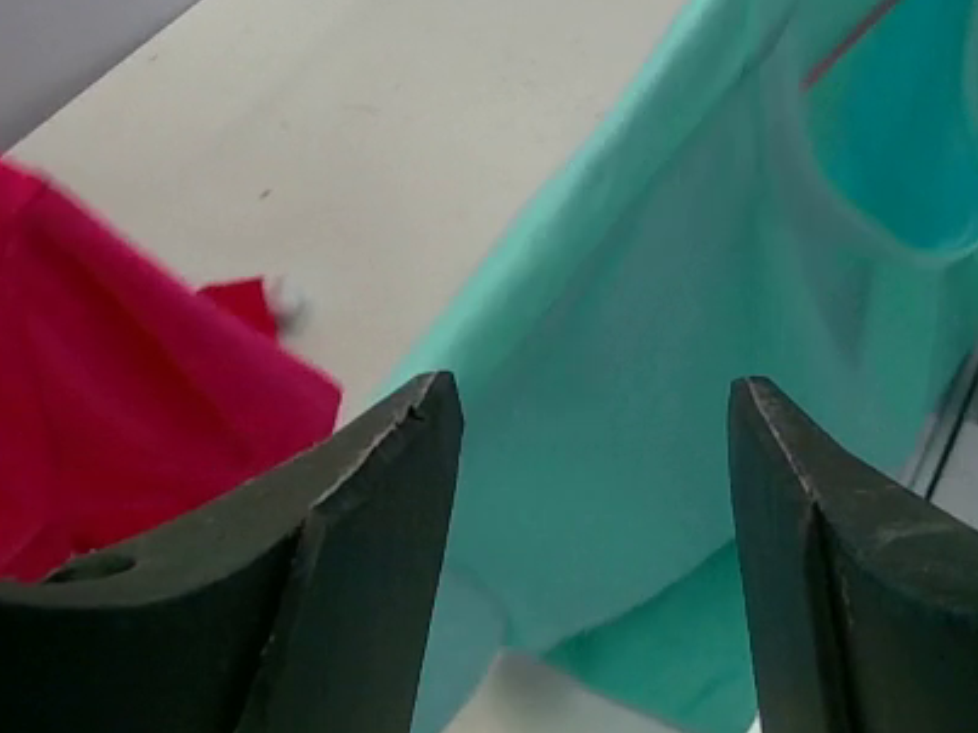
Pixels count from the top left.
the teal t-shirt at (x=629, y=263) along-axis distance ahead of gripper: 0.069m.
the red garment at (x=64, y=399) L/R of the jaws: Left.
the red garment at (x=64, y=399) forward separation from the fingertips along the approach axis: 0.132m.
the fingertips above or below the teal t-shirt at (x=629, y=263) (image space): Below.
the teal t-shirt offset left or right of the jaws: Right by 0.006m.
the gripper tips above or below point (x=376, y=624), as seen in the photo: Above.
